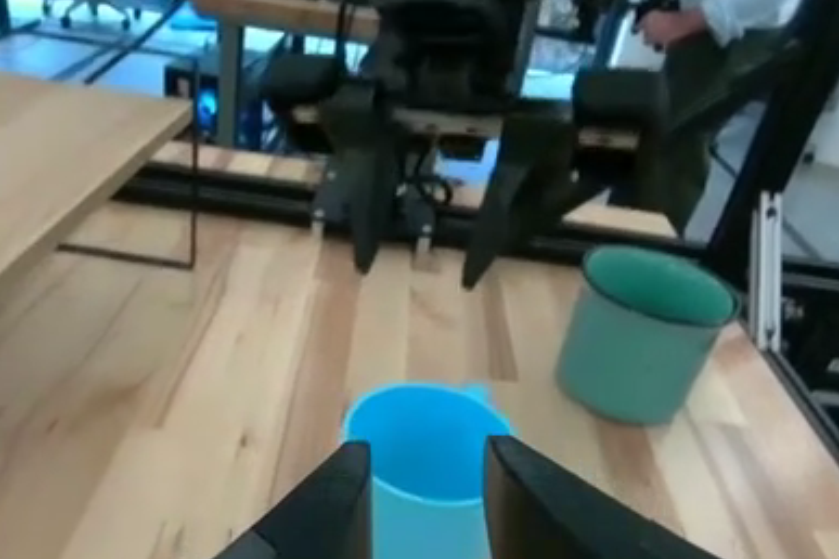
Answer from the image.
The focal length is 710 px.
The gap between the jaw tips and the blue mug at (428, 425) is about 10.5 inches.
